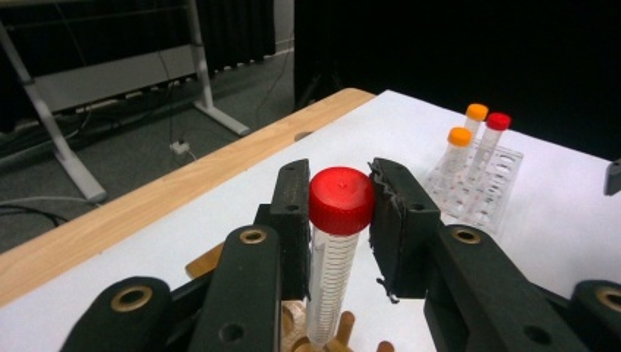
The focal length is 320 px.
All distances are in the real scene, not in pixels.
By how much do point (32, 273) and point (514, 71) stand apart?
43.77 inches

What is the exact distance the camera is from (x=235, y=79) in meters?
2.34

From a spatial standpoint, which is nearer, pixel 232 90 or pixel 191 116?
pixel 191 116

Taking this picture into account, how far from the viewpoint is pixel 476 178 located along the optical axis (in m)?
0.34

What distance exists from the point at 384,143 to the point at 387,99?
0.574 feet

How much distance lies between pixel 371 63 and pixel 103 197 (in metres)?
1.24

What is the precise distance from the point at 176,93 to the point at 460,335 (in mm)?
2350

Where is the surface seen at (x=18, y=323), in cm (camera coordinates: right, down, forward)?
(-25.2, 12.6, 27.3)

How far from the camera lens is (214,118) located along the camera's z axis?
1.82 meters

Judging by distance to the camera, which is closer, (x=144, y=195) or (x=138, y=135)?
(x=144, y=195)

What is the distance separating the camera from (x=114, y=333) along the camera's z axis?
49 millimetres

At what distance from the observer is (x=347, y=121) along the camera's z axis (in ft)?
1.91

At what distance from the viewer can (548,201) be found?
16.52 inches

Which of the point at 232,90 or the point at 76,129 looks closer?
the point at 76,129

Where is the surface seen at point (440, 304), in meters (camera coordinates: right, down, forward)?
(0.029, 0.029, 0.072)

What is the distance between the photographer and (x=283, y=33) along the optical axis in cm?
274.3

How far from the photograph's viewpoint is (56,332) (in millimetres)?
268
